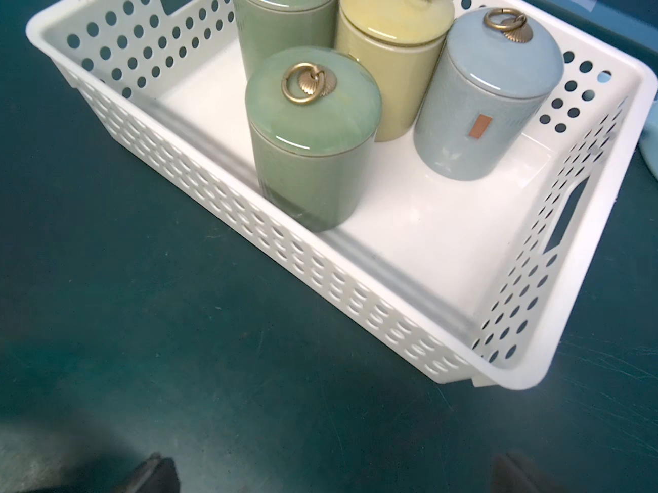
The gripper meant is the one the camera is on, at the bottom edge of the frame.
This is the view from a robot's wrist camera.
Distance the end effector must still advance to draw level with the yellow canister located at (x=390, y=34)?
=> 21.0 centimetres.
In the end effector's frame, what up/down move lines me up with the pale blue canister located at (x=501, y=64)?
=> Up 11.2 centimetres.
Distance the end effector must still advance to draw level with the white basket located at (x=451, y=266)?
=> 19.0 centimetres.
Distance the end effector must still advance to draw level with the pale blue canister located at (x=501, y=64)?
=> 19.7 centimetres.
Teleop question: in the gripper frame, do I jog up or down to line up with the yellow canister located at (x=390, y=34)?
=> Up.
